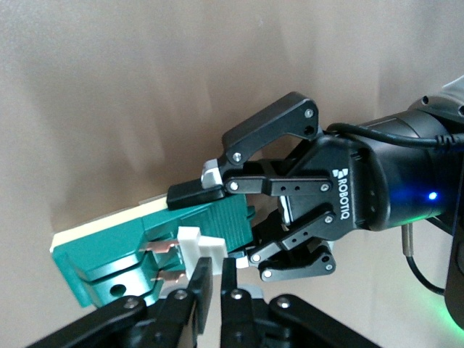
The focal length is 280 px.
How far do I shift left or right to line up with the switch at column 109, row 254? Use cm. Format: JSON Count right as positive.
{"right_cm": -5.6}
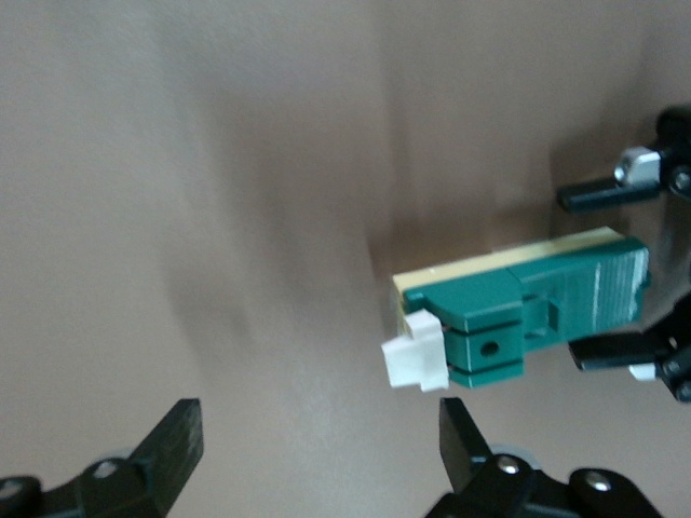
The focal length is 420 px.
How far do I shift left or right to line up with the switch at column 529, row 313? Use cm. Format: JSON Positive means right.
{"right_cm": 9.7}
